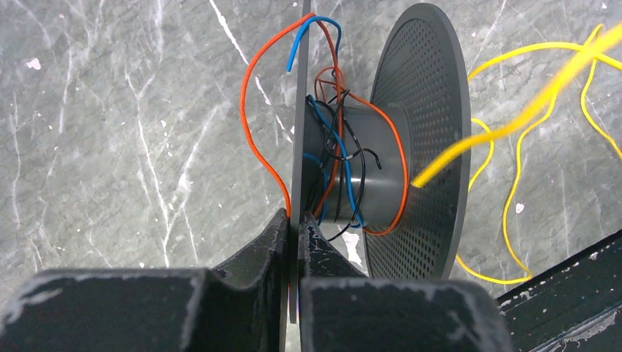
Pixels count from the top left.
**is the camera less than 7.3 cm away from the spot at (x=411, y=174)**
nope

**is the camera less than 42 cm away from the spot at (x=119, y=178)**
yep

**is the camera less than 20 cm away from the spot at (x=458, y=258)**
nope

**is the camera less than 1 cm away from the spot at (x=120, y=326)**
nope

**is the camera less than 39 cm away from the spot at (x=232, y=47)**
yep

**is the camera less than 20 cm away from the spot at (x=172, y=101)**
nope

